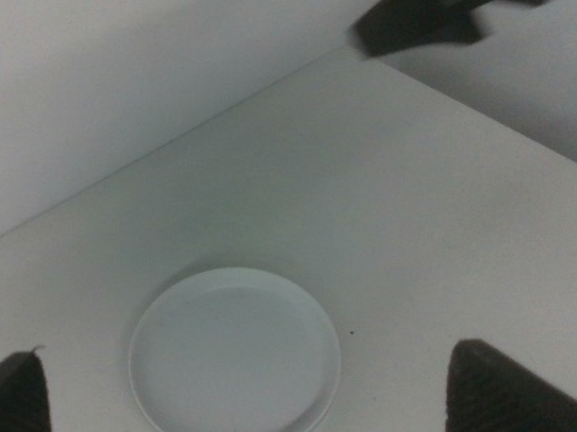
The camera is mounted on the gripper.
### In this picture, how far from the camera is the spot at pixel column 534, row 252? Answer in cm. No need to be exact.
68

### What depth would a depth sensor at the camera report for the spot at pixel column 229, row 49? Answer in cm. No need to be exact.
80

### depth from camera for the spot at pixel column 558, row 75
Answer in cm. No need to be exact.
92

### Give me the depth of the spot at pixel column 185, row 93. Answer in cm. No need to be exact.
78

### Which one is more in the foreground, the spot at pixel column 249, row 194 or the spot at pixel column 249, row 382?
spot at pixel column 249, row 382

